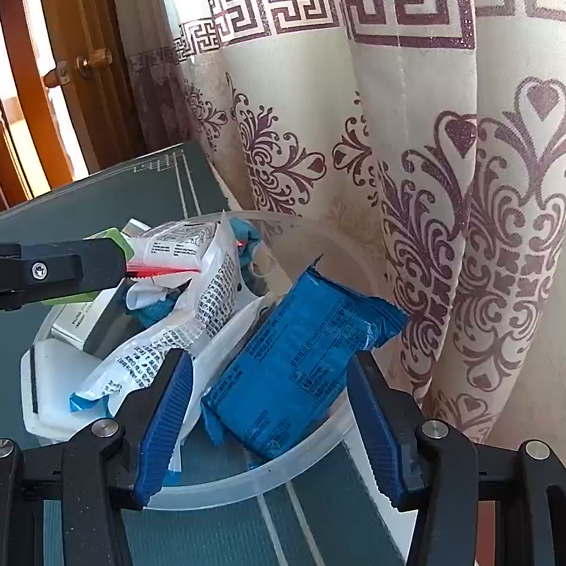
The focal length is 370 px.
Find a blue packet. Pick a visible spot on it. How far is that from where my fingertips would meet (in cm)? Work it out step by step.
Where the fingertips would meet: pixel (269, 361), depth ≈ 12.9 cm
Blue packet: pixel (288, 374), depth ≈ 15.1 cm
Forward = object depth − fingertip depth = 15.1 − 12.9 = 2.2 cm
Right of the fingertips ≈ 0.8 cm
Down from the fingertips ≈ 1.2 cm
Distance = √(forward² + right² + down²) = √(2.2² + 0.8² + 1.2²) = 2.6 cm
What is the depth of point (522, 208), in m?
0.11
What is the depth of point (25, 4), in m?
1.76
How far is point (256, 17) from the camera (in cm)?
19.6
